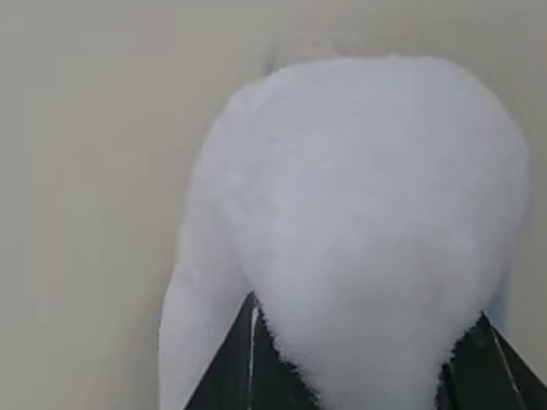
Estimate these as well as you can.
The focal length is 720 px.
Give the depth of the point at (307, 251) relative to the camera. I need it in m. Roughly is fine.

0.07m

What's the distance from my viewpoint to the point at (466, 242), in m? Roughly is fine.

0.07m

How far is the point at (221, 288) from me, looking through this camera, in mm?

90mm

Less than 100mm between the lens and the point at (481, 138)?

yes

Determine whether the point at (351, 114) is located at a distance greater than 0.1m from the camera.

no

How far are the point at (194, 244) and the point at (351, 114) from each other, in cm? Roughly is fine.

4cm

